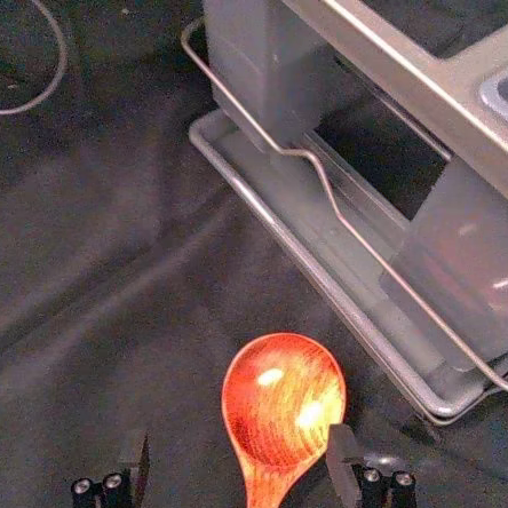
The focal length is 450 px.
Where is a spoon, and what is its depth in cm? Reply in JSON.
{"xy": [283, 397], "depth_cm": 23.0}
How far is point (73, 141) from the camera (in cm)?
32.7
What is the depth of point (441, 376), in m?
0.226
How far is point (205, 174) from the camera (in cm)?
31.2
